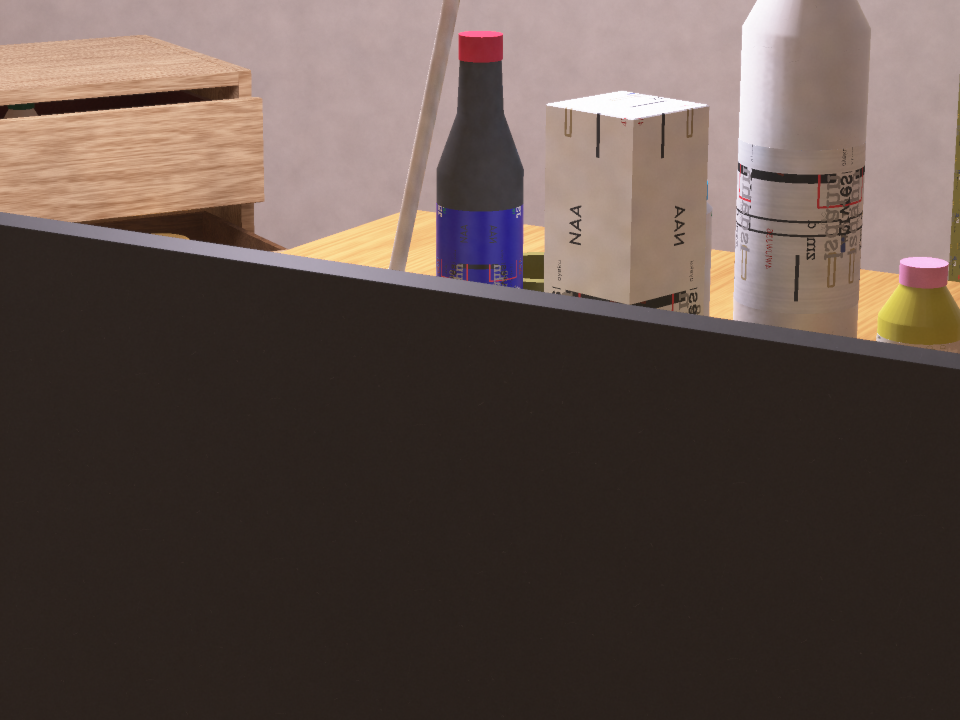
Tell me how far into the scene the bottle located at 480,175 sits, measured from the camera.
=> The camera is 5.6 feet from the bottle located at 480,175.
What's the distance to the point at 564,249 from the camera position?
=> Close to 5.3 feet.
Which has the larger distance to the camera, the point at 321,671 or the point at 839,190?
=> The point at 839,190, it's more distant.
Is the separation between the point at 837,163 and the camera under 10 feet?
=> yes
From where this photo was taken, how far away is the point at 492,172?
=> It's roughly 5.6 feet from the lens.
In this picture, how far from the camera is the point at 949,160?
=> 12.6 feet.
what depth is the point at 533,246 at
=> About 7.0 feet.
